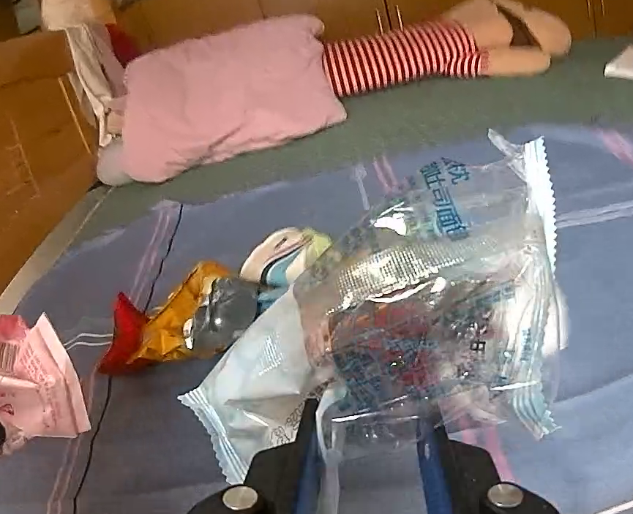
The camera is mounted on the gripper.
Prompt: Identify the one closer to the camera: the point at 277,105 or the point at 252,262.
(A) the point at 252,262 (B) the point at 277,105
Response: A

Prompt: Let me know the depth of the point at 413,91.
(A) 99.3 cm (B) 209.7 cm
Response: A

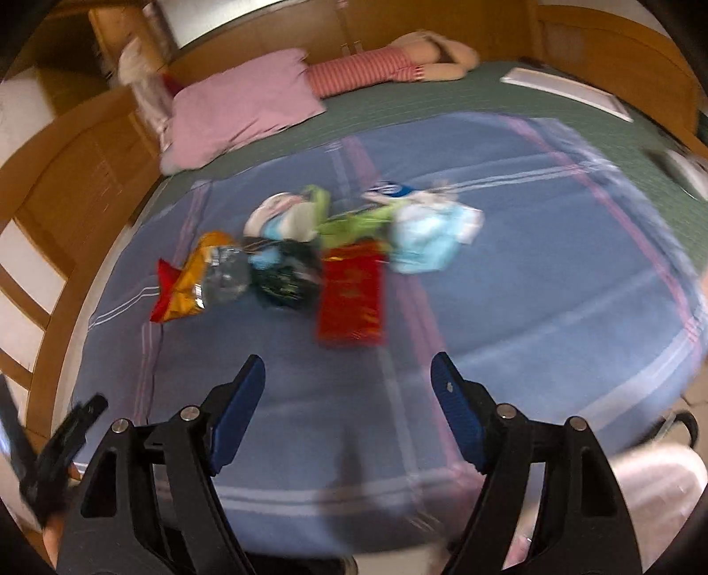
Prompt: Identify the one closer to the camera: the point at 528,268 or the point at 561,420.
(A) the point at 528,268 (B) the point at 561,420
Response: B

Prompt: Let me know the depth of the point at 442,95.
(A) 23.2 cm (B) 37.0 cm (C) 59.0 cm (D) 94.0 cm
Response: C

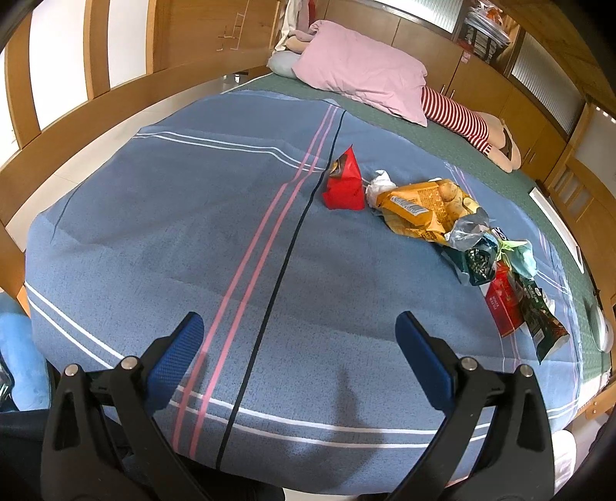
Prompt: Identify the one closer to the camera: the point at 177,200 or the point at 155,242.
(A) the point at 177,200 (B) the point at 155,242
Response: B

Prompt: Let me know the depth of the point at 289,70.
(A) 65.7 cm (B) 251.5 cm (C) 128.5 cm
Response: A

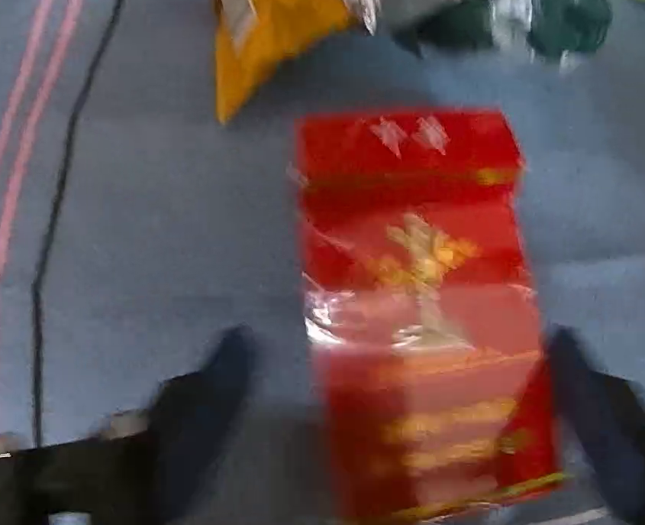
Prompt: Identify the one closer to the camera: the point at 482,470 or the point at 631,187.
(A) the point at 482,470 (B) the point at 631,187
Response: A

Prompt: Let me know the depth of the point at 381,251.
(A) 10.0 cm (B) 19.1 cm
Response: A

